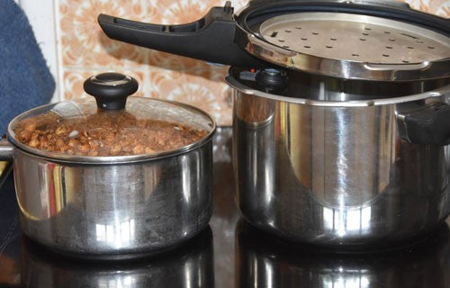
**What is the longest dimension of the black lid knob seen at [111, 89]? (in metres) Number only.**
0.06

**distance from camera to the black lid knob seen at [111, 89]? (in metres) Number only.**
1.24

